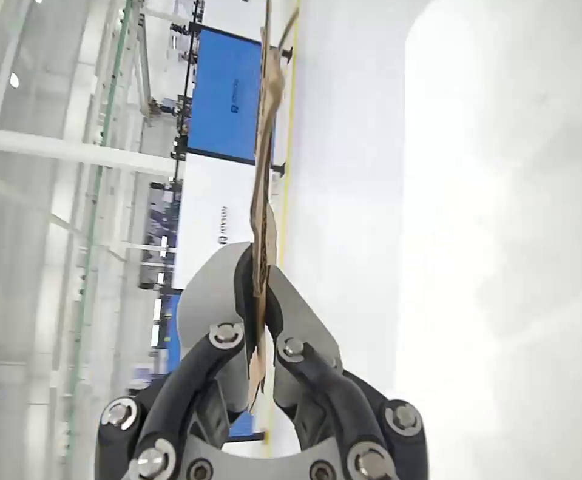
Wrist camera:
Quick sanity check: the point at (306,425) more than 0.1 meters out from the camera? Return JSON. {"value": false}
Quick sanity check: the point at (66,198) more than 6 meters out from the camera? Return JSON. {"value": false}
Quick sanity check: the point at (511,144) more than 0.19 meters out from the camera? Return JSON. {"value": true}
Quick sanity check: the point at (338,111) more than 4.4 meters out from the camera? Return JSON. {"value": false}
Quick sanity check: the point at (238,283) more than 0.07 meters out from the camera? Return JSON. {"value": true}
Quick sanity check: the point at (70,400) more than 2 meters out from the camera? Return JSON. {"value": true}
